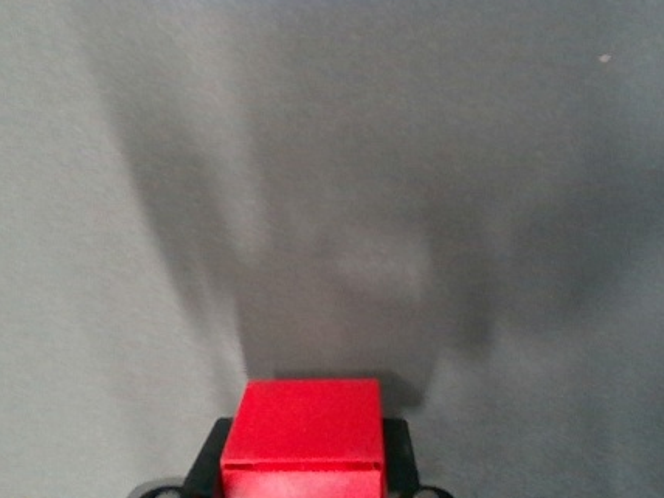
the spot at pixel (x=646, y=222) range from camera = 5.9 inches.
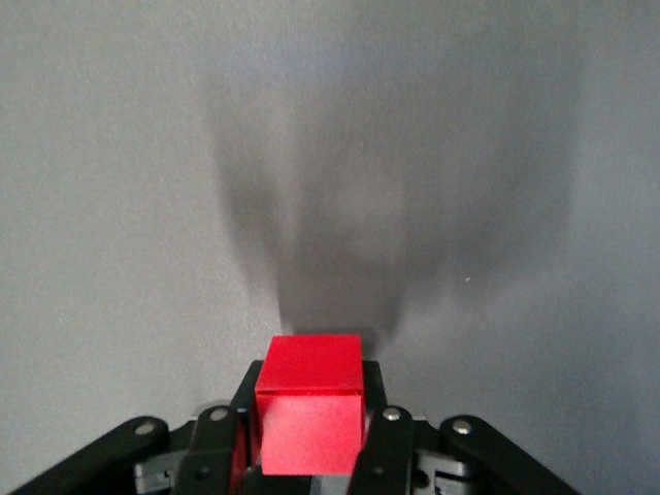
the spot at pixel (x=370, y=455) range from camera = 3.6 inches.
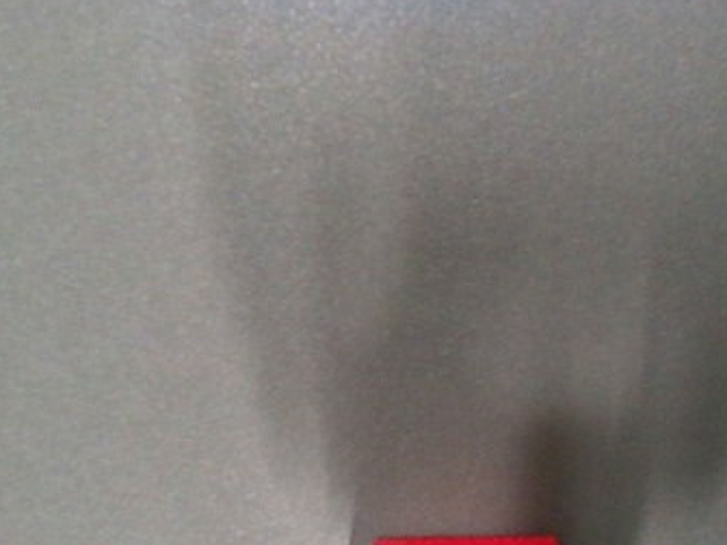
the spot at pixel (x=206, y=81) range from camera = 5.7 inches.
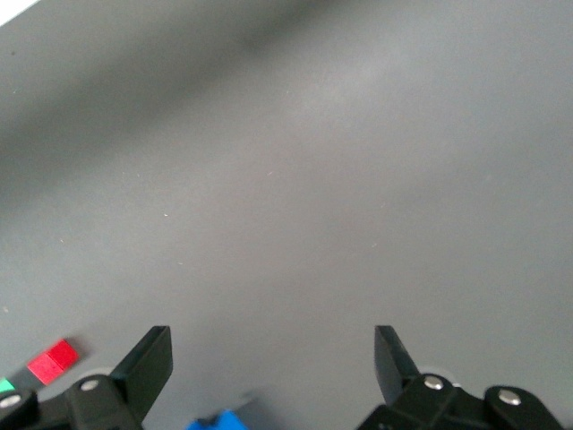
the spot at pixel (x=442, y=352) range from camera = 20.5 inches.
